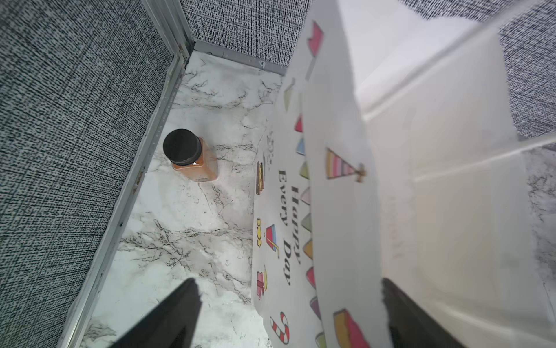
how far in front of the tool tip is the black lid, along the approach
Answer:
17.0 centimeters
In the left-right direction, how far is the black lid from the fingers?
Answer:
left: 12.6 centimeters
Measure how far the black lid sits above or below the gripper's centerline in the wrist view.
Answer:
up: 0.7 centimeters
